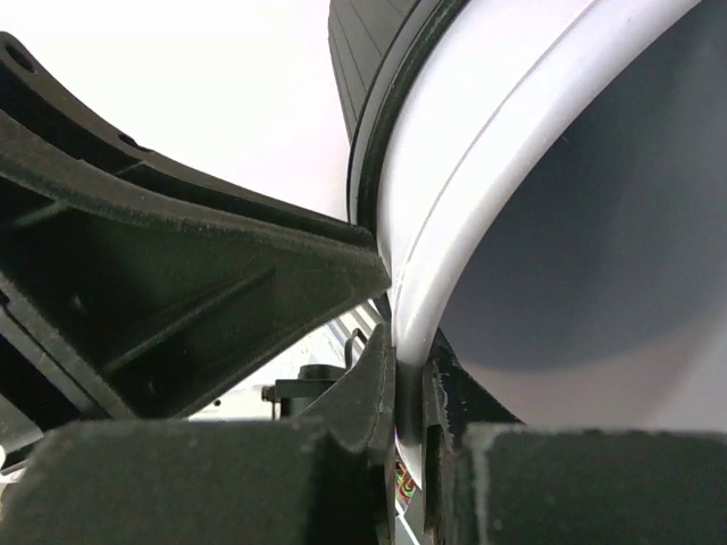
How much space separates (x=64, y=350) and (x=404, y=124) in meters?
0.100

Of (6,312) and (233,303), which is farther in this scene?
(233,303)

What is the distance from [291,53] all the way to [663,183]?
1.700ft

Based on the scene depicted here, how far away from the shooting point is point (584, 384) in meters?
0.192

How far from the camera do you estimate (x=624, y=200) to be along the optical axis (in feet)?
0.645

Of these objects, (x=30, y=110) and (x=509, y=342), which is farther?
(x=509, y=342)

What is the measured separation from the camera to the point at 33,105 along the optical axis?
0.131 m

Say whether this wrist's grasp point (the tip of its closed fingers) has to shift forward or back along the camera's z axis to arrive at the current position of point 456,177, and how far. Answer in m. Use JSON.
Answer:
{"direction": "back", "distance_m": 0.057}

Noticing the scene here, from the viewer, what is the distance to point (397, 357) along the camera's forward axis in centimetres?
11.4

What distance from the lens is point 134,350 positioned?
132 millimetres

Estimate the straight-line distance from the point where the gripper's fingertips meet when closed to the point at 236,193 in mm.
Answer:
70

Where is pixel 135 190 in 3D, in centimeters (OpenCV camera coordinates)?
(-5.5, -2.0, 12.5)

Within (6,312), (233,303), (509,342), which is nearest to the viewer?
(6,312)

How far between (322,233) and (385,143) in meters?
0.036

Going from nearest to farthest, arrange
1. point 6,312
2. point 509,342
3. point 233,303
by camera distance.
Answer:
1. point 6,312
2. point 233,303
3. point 509,342

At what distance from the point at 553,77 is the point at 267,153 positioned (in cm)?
60.0

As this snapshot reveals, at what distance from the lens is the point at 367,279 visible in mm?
150

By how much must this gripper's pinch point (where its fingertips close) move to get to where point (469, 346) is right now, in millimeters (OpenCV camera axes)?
(23, 7, 26)

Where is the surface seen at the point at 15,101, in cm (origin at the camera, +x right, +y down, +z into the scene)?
(-8.4, -4.2, 12.8)

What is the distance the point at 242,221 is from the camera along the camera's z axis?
5.46 inches

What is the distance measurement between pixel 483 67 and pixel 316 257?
70mm

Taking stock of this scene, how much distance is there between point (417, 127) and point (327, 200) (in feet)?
1.936

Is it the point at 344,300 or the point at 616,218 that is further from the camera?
the point at 616,218

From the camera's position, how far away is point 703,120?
17.7cm

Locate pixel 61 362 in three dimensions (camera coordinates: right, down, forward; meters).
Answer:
(-0.071, 0.022, 0.124)

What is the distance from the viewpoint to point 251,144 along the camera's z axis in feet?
2.082

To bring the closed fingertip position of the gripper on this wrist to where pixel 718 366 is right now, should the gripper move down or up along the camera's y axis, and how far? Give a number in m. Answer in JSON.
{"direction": "down", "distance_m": 0.020}
